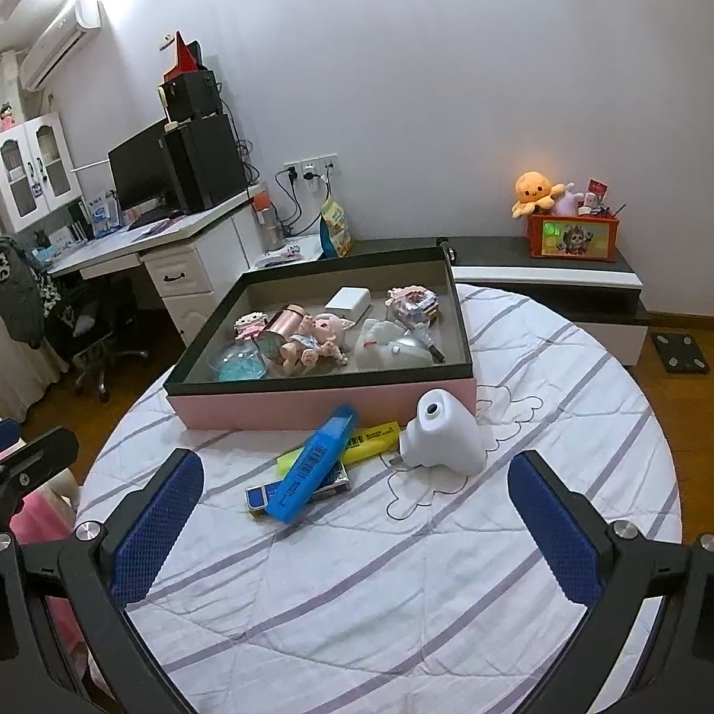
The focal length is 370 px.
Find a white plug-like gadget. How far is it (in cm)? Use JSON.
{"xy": [444, 433], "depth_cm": 23.4}
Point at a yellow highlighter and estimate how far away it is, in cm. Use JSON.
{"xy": [372, 436], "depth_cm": 28.6}
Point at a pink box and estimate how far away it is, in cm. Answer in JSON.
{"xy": [301, 406], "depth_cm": 30.1}
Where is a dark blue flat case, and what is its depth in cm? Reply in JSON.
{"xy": [257, 498], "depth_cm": 25.4}
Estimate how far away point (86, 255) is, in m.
1.482
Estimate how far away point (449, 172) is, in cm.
125.2
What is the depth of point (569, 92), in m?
0.894
